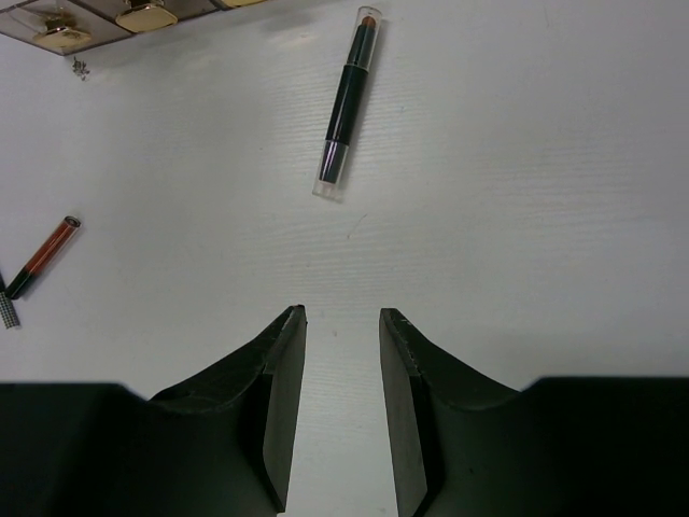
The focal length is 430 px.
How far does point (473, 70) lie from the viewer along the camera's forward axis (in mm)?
258

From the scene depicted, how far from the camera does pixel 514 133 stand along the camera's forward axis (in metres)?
0.254

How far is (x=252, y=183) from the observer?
0.309 meters

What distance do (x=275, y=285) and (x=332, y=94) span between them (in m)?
0.140

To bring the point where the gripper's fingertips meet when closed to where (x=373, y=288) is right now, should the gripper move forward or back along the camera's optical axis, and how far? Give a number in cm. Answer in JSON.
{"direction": "forward", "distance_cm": 13.9}

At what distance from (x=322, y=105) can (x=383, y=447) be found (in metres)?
0.240

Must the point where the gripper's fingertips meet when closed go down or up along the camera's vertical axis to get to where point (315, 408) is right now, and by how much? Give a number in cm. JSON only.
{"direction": "down", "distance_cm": 9.0}

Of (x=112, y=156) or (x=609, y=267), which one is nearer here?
(x=609, y=267)

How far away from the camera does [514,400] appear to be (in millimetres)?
40

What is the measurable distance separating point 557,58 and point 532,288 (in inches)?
5.32

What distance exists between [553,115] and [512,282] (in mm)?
101

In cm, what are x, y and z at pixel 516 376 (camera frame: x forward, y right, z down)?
(26.4, 11.0, 7.5)

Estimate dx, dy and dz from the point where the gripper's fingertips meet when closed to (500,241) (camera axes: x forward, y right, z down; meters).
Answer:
(0.112, 0.098, -0.030)

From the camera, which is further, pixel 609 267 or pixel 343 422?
pixel 343 422

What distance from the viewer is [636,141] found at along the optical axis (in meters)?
0.235

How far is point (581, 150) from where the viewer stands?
0.244 metres

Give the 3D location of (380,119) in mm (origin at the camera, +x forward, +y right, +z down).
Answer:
(278, 26, -90)

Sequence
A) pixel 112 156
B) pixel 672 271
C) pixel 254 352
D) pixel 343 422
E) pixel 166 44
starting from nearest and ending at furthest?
pixel 254 352
pixel 672 271
pixel 343 422
pixel 166 44
pixel 112 156

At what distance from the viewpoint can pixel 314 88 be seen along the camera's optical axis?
290 mm

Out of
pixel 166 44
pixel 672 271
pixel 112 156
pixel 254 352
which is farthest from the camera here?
pixel 112 156

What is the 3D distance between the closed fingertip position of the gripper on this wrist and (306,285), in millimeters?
155

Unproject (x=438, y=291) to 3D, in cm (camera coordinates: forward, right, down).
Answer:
(27.5, 6.3, 2.2)

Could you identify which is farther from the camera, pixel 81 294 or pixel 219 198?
pixel 81 294

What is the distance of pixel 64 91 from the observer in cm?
35.6

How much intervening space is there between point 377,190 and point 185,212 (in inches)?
6.00

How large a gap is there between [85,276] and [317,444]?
0.797 feet

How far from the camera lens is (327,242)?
29.5 centimetres
